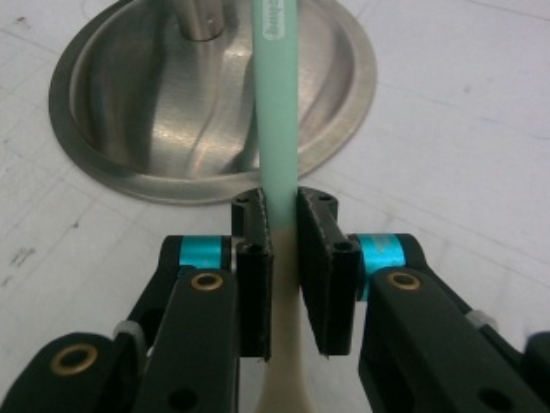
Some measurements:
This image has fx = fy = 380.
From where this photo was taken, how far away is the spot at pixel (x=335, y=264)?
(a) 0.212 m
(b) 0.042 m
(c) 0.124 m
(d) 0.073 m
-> (d) 0.073 m
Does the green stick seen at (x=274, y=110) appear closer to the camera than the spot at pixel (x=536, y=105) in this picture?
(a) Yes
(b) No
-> (a) Yes
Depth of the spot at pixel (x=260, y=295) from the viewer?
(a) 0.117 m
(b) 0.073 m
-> (b) 0.073 m
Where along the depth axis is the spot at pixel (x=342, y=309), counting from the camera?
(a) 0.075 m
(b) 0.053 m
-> (a) 0.075 m
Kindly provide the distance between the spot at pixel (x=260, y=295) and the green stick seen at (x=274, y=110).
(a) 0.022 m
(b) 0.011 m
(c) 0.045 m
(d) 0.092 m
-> (c) 0.045 m
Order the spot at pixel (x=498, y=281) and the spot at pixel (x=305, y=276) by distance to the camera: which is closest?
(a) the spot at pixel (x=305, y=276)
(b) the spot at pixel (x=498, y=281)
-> (a) the spot at pixel (x=305, y=276)
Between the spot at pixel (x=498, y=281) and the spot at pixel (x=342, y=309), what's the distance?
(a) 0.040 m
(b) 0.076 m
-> (b) 0.076 m
